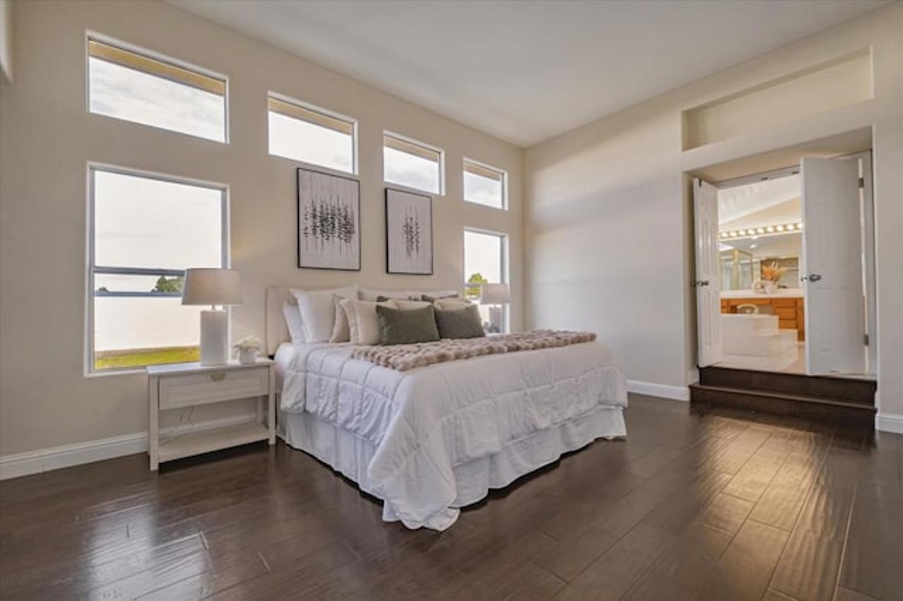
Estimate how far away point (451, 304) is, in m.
3.617
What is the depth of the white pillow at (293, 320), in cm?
334.0
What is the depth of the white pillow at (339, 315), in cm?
320.3
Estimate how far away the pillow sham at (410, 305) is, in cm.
326.6
